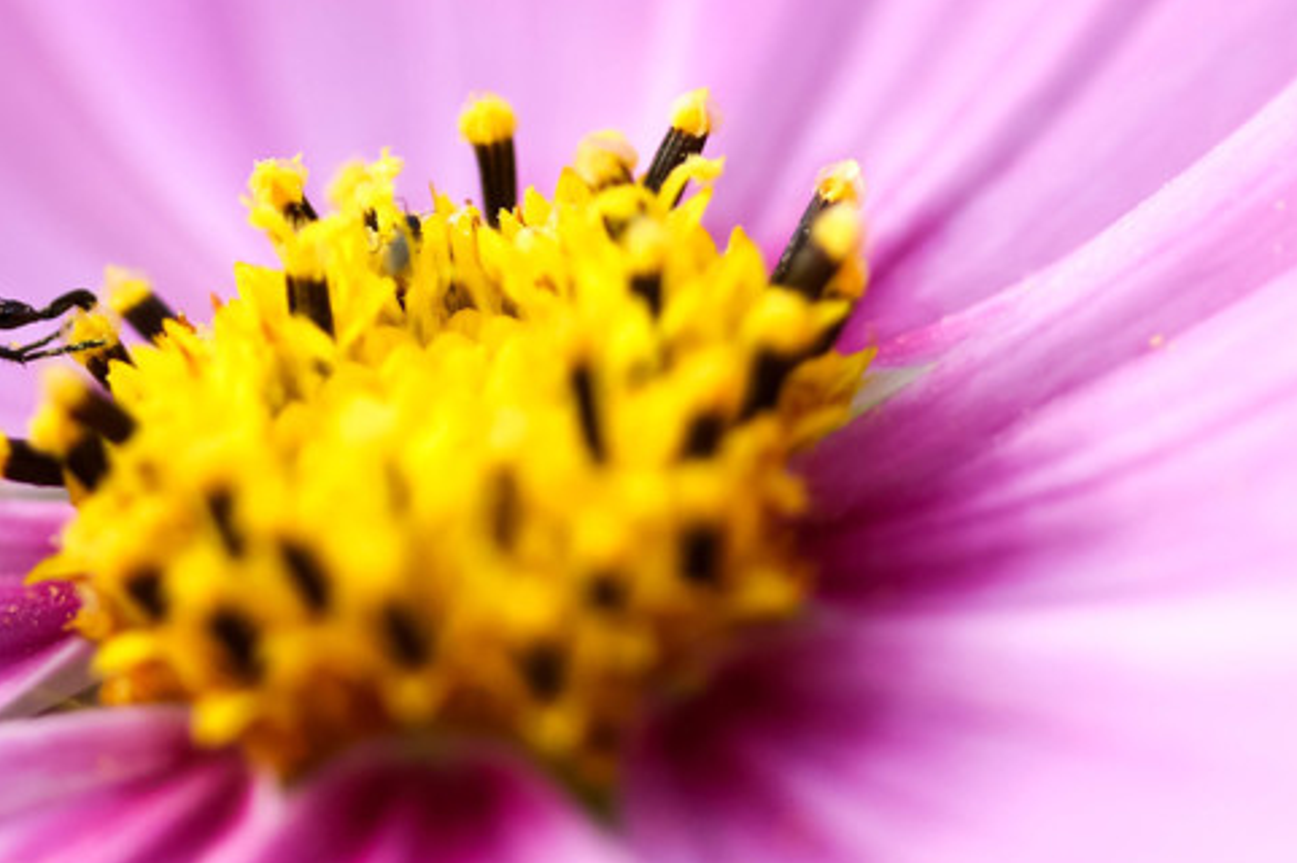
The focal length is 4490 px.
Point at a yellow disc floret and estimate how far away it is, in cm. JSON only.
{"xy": [451, 459], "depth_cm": 6.7}
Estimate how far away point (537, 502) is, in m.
0.07
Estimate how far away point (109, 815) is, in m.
0.07
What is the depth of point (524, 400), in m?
0.07
